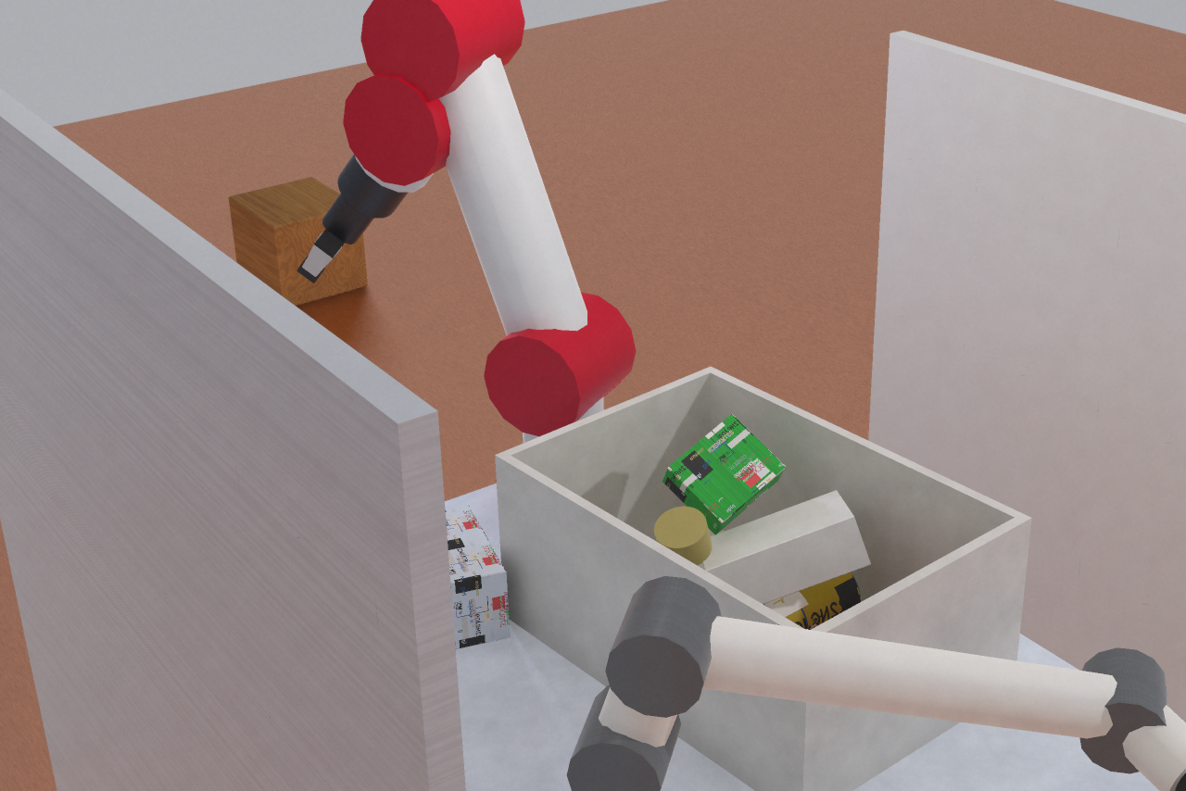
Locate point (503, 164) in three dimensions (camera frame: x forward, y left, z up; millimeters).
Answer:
(1623, 83, 215)

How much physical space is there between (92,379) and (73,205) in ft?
0.43

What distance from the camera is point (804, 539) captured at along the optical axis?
4.829 ft

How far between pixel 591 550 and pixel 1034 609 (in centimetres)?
75.1

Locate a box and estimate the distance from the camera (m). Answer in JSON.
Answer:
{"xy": [789, 549], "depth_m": 1.473}

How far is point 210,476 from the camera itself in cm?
99.8

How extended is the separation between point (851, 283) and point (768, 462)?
2.97 m

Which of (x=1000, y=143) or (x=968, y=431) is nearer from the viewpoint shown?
(x=1000, y=143)

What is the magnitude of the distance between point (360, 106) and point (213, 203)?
11.793ft

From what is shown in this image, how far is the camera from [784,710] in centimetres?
132.5

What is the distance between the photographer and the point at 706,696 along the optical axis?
140.0cm

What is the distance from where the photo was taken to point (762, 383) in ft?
13.04

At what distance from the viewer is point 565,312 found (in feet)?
5.48

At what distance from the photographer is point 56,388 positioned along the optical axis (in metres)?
1.24

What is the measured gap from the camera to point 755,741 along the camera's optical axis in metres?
1.37

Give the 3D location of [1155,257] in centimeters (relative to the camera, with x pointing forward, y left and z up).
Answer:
(171.5, -55.2, 13.6)

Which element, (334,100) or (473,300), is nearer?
(473,300)

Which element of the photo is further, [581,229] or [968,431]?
[581,229]
